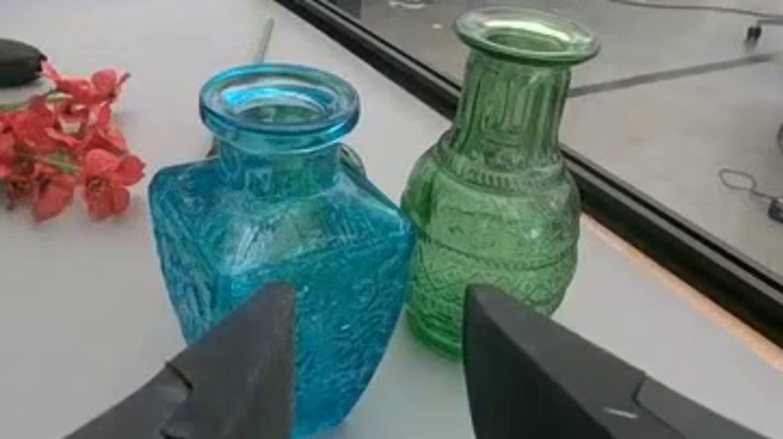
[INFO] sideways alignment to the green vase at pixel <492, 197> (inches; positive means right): 2
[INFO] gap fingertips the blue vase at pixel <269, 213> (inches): 4
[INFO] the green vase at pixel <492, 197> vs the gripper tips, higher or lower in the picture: higher
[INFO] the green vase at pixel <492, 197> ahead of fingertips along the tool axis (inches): 6
